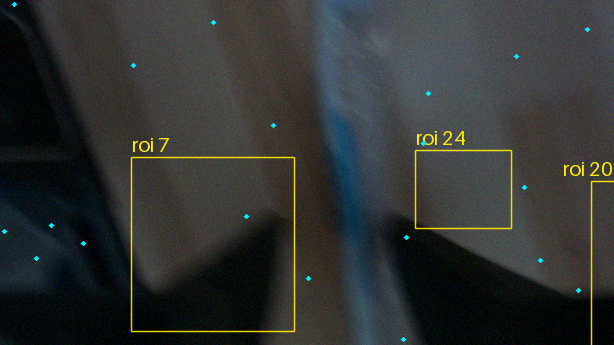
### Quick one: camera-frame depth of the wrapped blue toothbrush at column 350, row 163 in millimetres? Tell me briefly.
Estimated at 105 millimetres.

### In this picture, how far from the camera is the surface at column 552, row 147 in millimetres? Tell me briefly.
Close to 110 millimetres.

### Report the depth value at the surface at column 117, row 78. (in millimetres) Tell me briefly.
Around 99 millimetres.

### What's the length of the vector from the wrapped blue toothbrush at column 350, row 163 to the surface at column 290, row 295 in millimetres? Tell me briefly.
Estimated: 50 millimetres.

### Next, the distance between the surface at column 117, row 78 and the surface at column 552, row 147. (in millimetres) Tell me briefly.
About 150 millimetres.

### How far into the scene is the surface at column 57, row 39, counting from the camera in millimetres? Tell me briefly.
97 millimetres from the camera.

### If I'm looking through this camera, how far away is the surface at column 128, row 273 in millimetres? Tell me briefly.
It's about 104 millimetres away.

